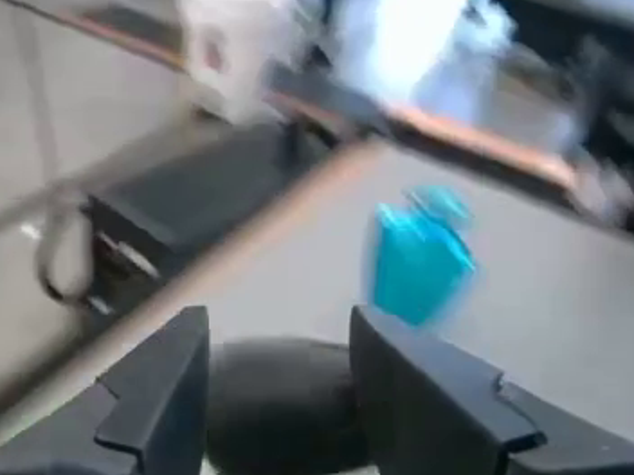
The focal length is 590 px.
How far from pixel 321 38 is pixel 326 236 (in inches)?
119.91

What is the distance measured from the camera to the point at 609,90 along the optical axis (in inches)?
15.41

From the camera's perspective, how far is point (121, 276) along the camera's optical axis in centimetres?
113.0

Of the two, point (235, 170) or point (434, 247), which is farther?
point (235, 170)

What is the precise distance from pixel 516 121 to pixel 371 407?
342.2 cm

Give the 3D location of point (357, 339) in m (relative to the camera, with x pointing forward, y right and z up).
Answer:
(0.105, 0.007, -0.018)

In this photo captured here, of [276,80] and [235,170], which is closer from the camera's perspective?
[235,170]

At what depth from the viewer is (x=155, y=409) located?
64mm

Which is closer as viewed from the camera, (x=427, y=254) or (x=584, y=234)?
(x=427, y=254)

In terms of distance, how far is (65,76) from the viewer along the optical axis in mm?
2807

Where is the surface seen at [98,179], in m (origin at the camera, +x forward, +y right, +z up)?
(2.165, -0.848, 0.227)

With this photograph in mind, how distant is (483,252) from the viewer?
683 mm

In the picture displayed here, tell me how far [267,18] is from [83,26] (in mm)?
1535

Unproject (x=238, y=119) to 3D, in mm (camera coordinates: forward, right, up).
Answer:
(2729, -375, 555)

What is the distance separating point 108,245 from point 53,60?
2284 mm

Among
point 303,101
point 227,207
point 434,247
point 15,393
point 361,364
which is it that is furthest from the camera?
point 303,101

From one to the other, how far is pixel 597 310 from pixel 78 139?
220.1 centimetres

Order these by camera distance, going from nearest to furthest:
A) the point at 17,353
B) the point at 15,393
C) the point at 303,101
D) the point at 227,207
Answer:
the point at 15,393 < the point at 227,207 < the point at 17,353 < the point at 303,101

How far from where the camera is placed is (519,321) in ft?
1.97

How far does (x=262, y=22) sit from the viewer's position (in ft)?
7.97

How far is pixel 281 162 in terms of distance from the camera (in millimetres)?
1344

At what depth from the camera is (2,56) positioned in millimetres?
2818

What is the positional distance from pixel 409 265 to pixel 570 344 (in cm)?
19.7
